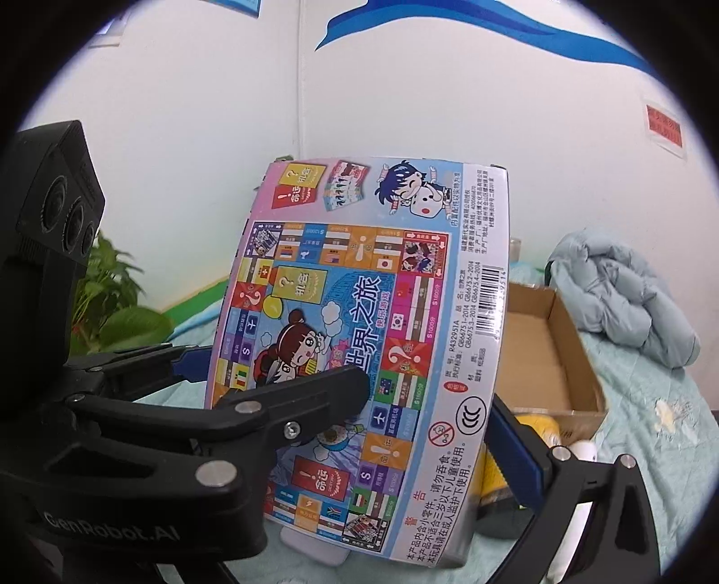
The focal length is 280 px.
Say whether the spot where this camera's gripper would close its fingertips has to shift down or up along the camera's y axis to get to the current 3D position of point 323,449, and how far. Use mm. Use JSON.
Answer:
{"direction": "down", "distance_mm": 22}

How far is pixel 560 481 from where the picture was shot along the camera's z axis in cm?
5.0

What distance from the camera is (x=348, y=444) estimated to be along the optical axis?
100 millimetres

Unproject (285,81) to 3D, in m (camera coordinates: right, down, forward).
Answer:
(-0.345, -0.998, 0.878)

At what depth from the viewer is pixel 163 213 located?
65.5cm

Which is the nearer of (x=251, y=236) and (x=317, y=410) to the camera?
(x=317, y=410)

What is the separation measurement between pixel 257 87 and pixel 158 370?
117.3cm

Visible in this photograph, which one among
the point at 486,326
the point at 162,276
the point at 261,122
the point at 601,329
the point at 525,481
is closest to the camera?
the point at 525,481

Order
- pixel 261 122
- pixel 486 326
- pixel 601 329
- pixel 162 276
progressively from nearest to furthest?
1. pixel 486 326
2. pixel 601 329
3. pixel 162 276
4. pixel 261 122

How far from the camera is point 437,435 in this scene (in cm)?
9.3

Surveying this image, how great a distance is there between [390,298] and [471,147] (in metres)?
1.065

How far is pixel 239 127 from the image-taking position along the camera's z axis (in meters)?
0.796

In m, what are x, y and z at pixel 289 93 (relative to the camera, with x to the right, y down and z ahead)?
(-0.335, -0.957, 0.932)

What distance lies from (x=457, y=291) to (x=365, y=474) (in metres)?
0.081

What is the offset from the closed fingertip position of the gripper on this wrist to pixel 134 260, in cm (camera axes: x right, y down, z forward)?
(-68.3, -17.4, 47.1)

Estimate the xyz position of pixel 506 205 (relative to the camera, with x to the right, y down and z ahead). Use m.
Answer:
(0.063, -0.045, 0.105)

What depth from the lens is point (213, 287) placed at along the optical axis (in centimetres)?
89.9

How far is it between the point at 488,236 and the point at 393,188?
0.154 ft

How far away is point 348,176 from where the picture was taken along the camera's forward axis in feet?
0.397

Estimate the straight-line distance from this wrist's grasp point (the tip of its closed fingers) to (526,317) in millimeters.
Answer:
551

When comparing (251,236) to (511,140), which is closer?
(251,236)

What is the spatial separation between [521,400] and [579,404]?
0.097 metres

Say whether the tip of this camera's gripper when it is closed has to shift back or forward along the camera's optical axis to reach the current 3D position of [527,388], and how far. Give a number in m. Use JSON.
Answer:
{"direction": "forward", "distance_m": 0.240}

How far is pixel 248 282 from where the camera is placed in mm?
121

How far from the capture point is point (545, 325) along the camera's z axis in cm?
50.5

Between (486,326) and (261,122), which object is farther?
(261,122)

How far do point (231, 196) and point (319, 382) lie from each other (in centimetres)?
103.6
